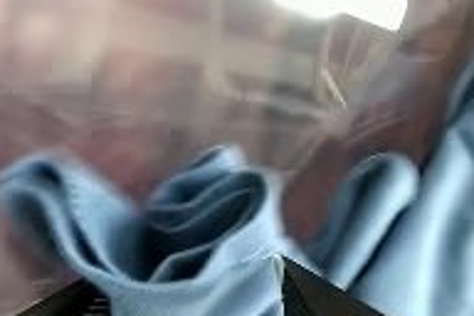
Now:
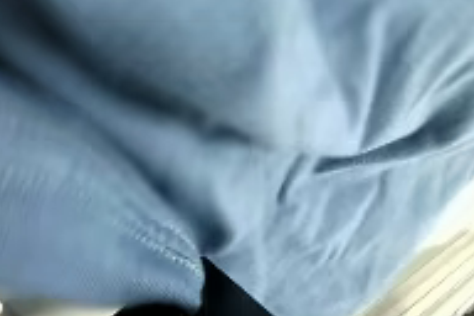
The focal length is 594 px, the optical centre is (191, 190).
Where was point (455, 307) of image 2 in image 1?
out of view
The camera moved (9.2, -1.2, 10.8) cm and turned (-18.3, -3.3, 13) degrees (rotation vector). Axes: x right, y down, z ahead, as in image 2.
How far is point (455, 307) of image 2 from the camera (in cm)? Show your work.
In image 1: out of view, so can't triangulate
Estimated depth: about 39.8 cm
